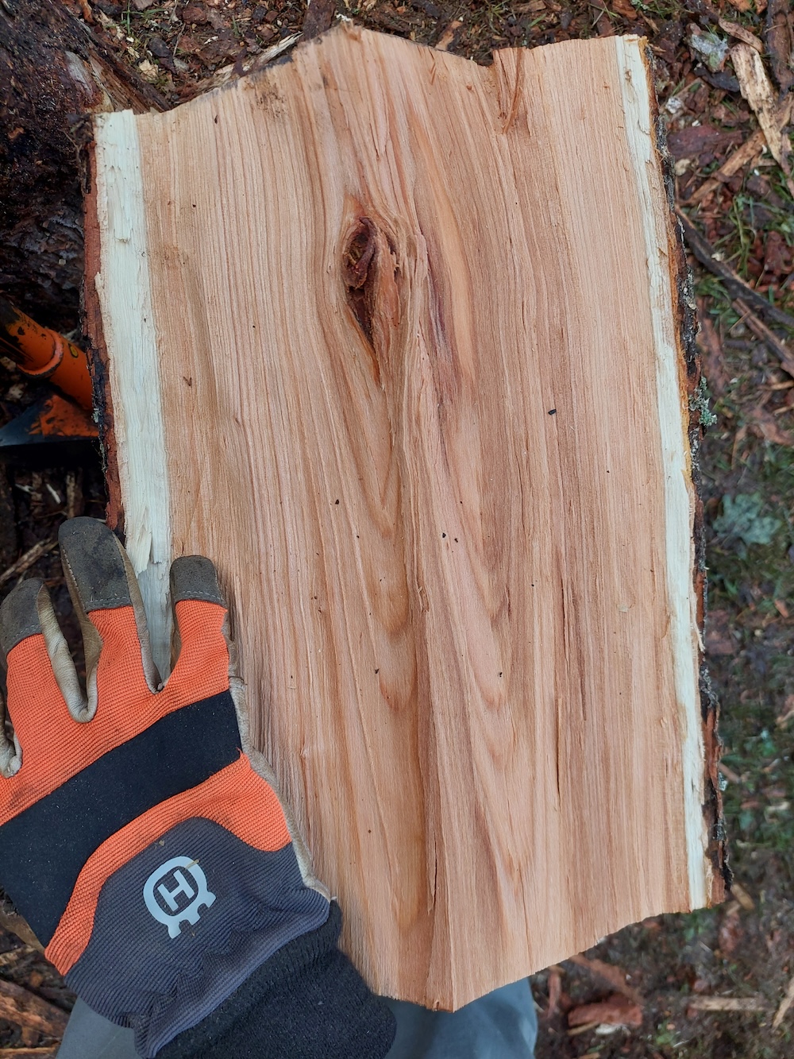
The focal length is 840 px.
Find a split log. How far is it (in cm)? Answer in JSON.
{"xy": [428, 477], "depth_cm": 34.9}
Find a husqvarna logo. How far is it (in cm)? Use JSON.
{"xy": [177, 893], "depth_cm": 35.2}
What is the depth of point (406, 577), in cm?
35.2
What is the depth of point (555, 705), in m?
0.358
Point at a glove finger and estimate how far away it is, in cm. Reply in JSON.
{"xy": [105, 607], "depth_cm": 35.3}
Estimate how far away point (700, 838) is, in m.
0.369
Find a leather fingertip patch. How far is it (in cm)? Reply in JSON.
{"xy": [95, 563], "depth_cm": 35.6}
